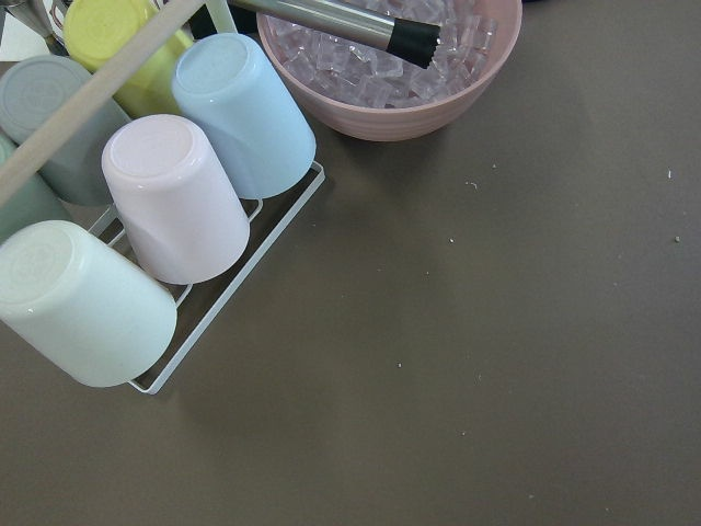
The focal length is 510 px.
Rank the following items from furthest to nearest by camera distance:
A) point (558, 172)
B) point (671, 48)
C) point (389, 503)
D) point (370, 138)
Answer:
1. point (671, 48)
2. point (558, 172)
3. point (370, 138)
4. point (389, 503)

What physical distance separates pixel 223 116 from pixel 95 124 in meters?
0.083

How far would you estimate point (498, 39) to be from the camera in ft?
1.275

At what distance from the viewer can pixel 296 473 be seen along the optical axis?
366 millimetres

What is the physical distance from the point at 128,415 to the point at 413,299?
9.27 inches

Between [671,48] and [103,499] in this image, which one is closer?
[103,499]

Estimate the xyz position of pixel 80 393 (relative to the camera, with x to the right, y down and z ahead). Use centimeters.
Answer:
(-20.9, 9.9, 39.3)

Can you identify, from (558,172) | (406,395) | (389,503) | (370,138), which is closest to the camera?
(389,503)

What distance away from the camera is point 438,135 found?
45.6 centimetres

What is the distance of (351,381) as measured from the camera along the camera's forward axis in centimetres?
38.6

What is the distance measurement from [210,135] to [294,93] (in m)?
0.104

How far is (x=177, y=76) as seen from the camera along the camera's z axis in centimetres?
29.2

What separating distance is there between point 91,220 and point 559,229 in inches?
15.65

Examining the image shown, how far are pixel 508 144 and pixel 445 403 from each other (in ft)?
0.760

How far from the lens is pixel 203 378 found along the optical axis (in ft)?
1.287

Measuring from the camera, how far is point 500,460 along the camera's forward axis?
362 mm

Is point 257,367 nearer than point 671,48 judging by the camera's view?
Yes

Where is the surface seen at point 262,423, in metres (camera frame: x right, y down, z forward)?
(-0.066, 0.117, 0.379)

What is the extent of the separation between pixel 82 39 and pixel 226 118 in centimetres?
10.5

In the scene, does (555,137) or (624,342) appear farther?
(555,137)

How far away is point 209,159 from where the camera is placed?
11.13 inches

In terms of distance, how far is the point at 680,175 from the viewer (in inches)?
16.92

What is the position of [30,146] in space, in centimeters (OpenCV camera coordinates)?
(-17.0, -6.3, 26.9)
